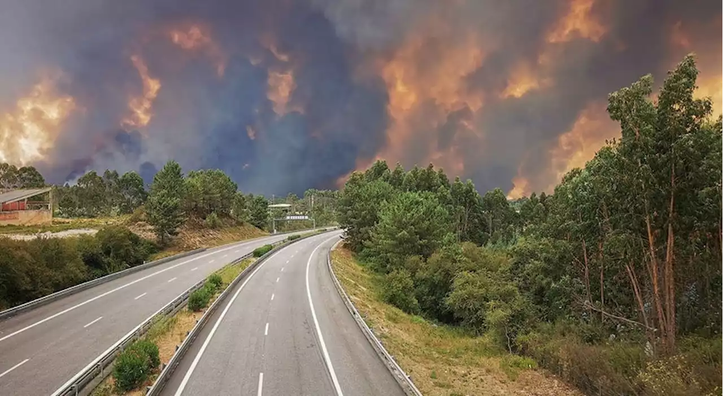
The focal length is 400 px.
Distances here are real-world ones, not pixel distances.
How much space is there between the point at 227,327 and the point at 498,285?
24878 millimetres

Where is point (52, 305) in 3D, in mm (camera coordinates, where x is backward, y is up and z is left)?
(-30422, -8211, 23556)

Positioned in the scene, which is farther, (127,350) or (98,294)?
(98,294)

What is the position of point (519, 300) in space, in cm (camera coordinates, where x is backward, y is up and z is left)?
(-3325, -860, -1321)

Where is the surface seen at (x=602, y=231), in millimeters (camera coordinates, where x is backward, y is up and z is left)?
(-30031, -2489, -18190)

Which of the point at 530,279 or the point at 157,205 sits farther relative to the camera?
the point at 157,205

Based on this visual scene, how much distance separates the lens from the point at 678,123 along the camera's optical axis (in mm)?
19297

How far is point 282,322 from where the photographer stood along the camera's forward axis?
26141mm

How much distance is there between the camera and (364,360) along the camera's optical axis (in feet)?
64.5

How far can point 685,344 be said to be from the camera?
65.1 feet

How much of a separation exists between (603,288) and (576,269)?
2.79 m

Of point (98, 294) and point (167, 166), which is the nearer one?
point (98, 294)

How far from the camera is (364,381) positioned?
17219 mm

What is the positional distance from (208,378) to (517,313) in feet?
80.5

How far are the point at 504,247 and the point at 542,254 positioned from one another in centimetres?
3327

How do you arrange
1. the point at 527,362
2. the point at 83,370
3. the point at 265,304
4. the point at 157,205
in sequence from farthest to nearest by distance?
the point at 157,205
the point at 265,304
the point at 527,362
the point at 83,370

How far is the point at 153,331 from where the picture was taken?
23.3 metres

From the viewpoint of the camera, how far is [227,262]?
173ft

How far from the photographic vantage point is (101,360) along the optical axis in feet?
58.5

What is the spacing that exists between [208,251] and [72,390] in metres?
50.0

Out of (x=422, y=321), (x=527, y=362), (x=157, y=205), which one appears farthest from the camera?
(x=157, y=205)

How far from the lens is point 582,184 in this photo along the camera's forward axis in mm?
28422

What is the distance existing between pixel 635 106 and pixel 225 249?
62469mm
